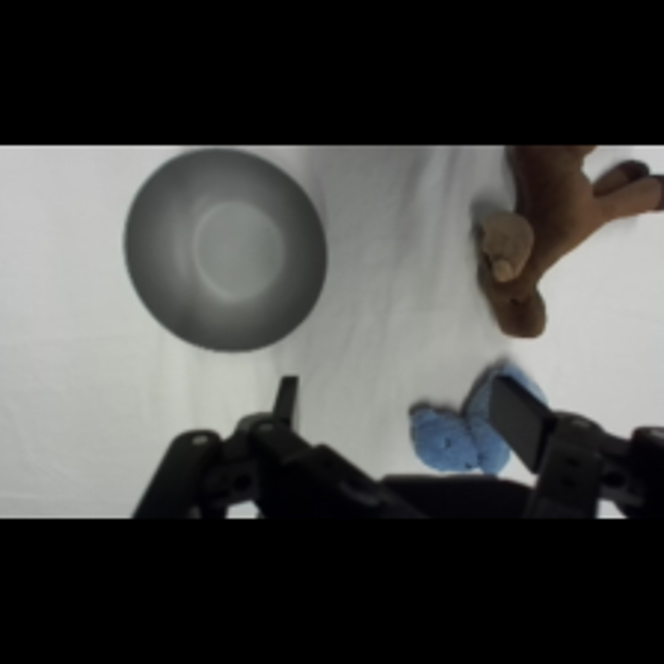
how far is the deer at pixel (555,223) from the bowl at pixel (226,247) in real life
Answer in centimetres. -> About 30.8 cm.
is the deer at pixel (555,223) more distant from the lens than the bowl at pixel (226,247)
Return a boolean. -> false
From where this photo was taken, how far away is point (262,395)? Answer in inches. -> Close to 16.3 in.
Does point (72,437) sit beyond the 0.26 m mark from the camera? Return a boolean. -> true
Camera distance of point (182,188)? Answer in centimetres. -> About 32.2 cm.
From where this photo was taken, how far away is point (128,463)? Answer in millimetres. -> That's 439 mm.
